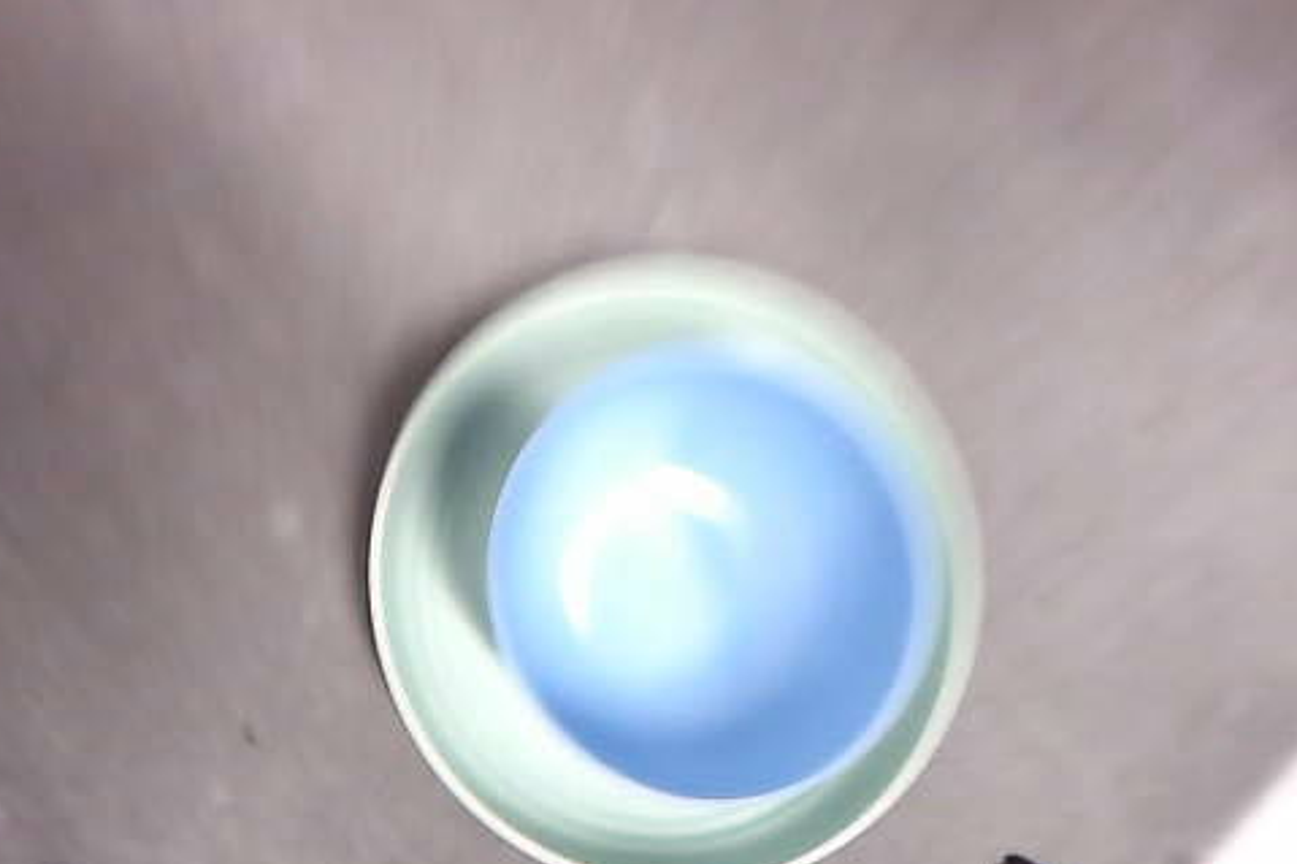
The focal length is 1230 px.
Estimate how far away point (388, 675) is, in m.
0.38
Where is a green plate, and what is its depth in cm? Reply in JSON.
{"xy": [540, 792], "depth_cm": 40.0}
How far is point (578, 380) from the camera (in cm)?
42.4
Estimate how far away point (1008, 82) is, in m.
0.47
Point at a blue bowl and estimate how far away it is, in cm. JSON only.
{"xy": [721, 586], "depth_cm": 41.8}
